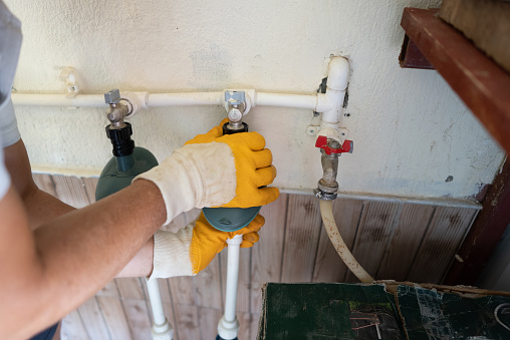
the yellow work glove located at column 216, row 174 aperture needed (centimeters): 10.6
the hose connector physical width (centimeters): 2.7
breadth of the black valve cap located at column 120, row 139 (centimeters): 4.1
